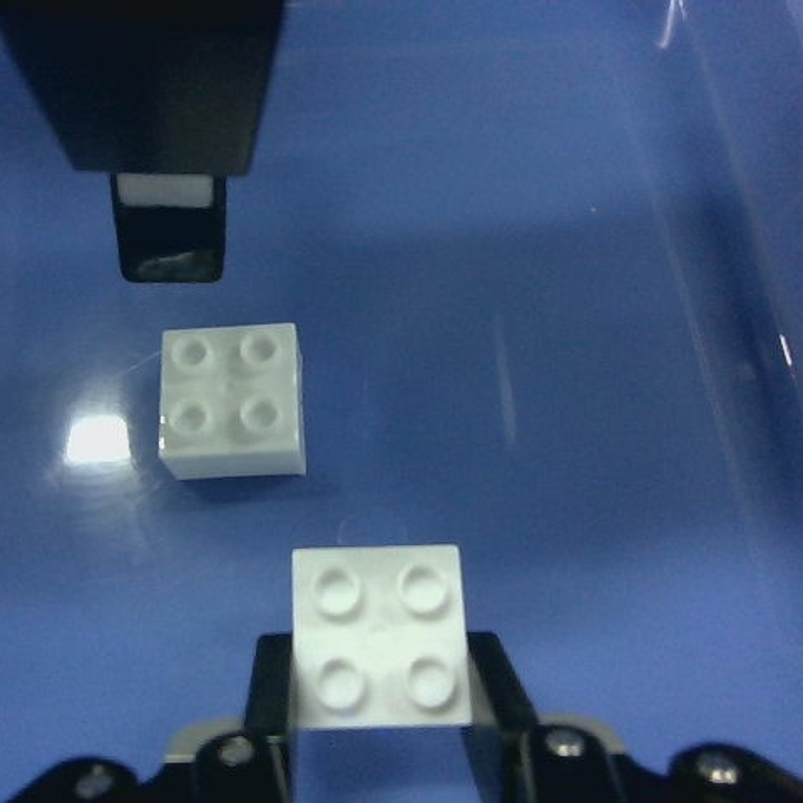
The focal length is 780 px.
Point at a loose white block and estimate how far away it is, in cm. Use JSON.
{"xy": [231, 397], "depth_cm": 17.6}
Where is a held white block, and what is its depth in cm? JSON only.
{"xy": [377, 628], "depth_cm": 14.1}
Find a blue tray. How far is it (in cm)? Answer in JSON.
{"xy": [586, 335], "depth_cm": 20.1}
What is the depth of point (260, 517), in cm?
18.6
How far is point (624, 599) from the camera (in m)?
0.177
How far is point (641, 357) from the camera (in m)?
0.198
